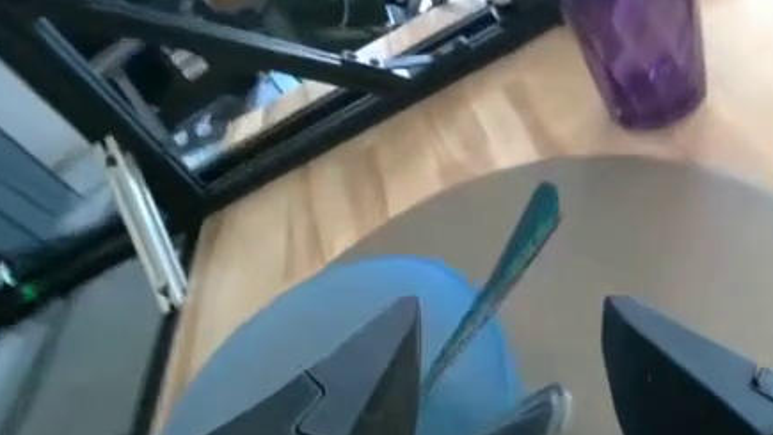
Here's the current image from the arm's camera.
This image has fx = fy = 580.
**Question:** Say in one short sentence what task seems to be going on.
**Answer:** A gripper seems to be reaching toward a utensil resting on a blue dish.

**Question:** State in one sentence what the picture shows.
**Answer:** The picture shows a gripper's view of a wooden table with a blue dish, a metal utensil and a purple cup, next to a black metal frame.

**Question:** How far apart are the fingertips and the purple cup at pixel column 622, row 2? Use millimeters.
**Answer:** Right now, the purple cup at pixel column 622, row 2 is 247 mm from the gripper tips.

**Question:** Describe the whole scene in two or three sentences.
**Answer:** Two dark gripper fingers reach in over a blue dish with a metal utensil on it, set on a large round grey-brown surface. Beneath that is a wooden tabletop with light and dark grain, and a translucent purple cup stands near the top right. A black metal frame and some blurry clutter fill the upper left.

